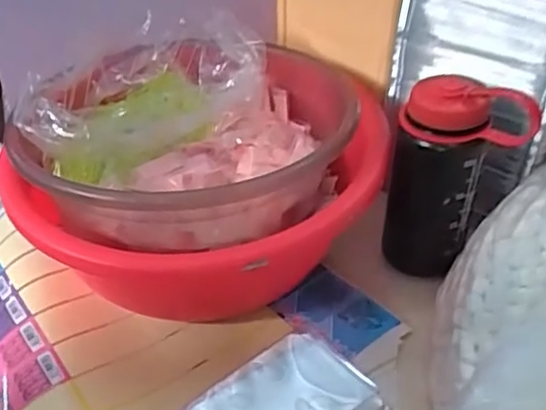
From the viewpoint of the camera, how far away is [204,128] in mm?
568

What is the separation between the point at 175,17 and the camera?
0.56 meters

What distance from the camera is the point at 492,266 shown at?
44.8 centimetres

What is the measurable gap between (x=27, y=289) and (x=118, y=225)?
0.14m

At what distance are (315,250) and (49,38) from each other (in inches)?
13.20

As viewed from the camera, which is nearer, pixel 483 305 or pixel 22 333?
pixel 483 305

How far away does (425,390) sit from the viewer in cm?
46.0

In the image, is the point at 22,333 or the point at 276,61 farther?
the point at 276,61

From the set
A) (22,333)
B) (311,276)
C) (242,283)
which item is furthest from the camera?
(311,276)

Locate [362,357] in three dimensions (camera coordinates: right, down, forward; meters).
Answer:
(0.067, 0.116, 0.480)

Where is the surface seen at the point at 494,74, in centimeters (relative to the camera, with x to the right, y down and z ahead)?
(16.8, -10.0, 52.3)

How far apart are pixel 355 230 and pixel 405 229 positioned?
0.13 m

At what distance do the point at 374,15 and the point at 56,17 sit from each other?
0.32 m

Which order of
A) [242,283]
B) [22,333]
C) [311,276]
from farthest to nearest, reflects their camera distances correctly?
[311,276] > [22,333] > [242,283]

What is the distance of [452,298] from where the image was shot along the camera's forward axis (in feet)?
1.52

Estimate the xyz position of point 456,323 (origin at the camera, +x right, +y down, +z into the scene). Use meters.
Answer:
(0.122, 0.081, 0.440)

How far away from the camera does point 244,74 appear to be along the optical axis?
604mm

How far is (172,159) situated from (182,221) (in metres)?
0.13

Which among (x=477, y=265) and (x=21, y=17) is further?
(x=21, y=17)

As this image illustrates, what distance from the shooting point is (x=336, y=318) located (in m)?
0.52

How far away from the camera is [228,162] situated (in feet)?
1.83

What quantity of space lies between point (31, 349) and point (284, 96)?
1.076 feet

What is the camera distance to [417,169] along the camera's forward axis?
498mm
